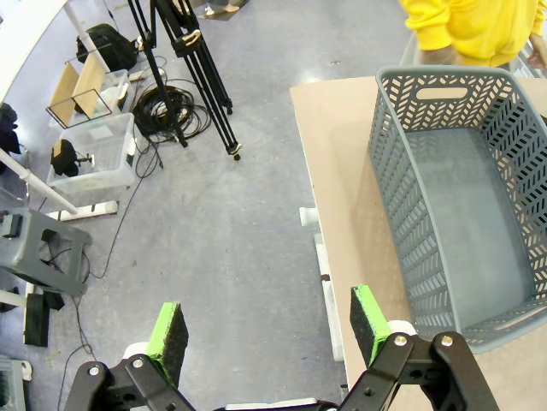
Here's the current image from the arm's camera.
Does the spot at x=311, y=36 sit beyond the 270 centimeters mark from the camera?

No

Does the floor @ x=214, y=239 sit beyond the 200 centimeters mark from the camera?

No

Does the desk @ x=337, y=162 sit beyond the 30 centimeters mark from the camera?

Yes

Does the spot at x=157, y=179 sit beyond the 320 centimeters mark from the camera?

No

